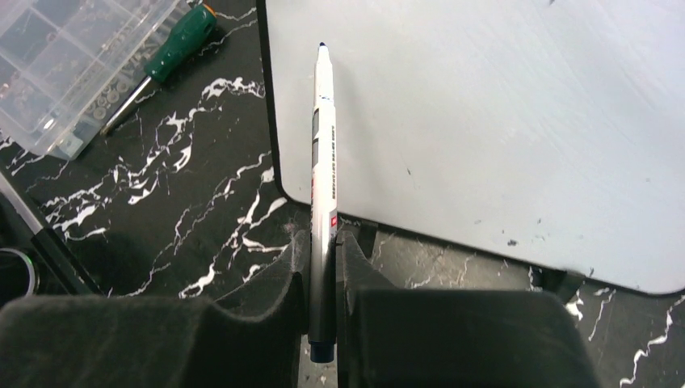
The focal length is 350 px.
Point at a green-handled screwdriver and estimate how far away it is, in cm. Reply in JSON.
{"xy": [189, 34], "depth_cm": 33.1}
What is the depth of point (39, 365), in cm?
3.0
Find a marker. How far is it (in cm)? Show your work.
Location: (324, 185)
Edge pixels: (321, 362), (326, 46)
Span in the image = √((326 - 321)² + (362 - 46)²) = 316 px
Physical span ≈ 12.5 cm
Depth = focal length × physical span / span in the image = 350 × 12.5 / 316 = 13.8 cm
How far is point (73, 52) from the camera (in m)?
0.322
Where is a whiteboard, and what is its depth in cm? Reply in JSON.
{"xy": [510, 99], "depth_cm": 18.0}
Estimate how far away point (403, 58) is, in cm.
18.3
